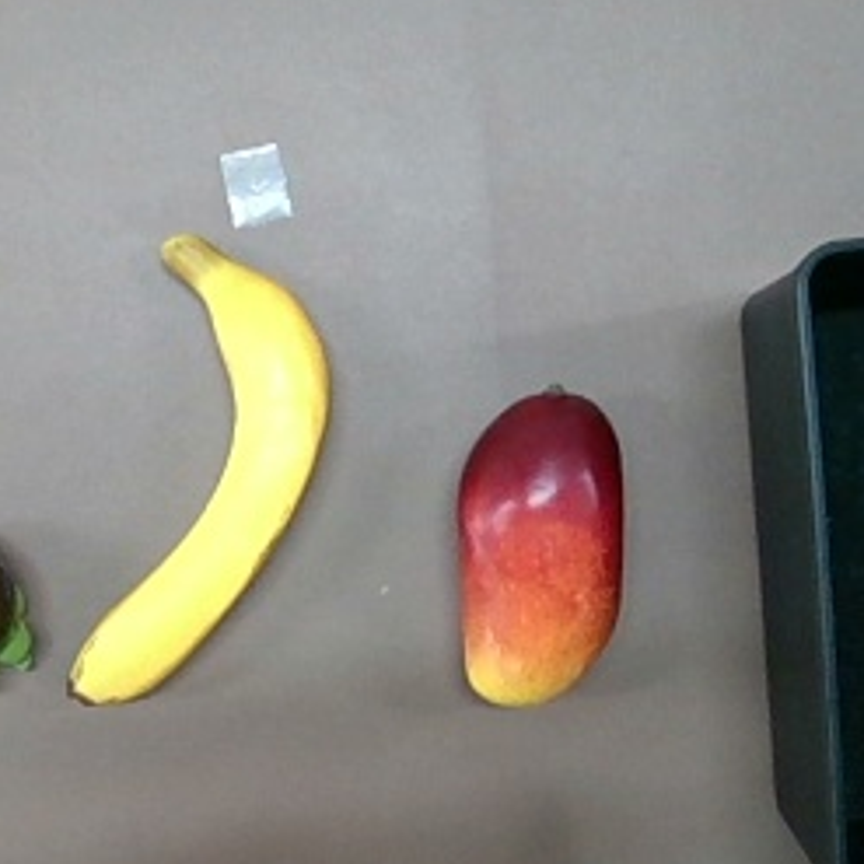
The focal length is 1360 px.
To slide the yellow banana away from the red-yellow mango, which way should I push it, left or right, from the camera's view?

Left

If a scanner read the photo column by column starting from the left, which would it reach first: the yellow banana or the red-yellow mango?

The yellow banana

